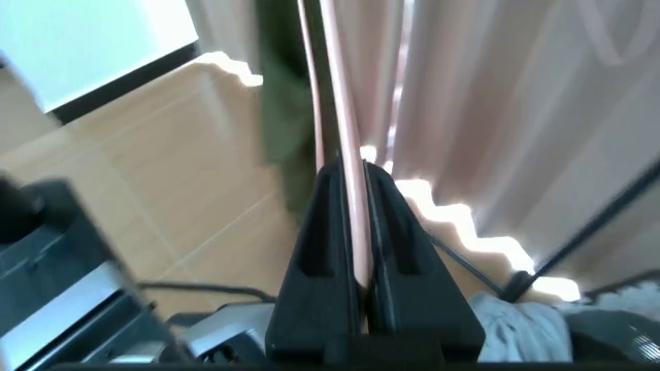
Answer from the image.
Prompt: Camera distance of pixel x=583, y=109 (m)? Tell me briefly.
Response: The depth is 0.628 m.

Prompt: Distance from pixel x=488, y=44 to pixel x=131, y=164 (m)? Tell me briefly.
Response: Around 1.399 m, point to point.

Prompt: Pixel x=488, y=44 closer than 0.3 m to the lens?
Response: no

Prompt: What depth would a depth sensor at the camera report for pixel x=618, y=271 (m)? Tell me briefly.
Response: It's about 0.809 m away.

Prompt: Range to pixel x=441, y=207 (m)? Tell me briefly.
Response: Around 1.126 m.

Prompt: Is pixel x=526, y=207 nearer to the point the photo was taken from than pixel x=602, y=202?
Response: no

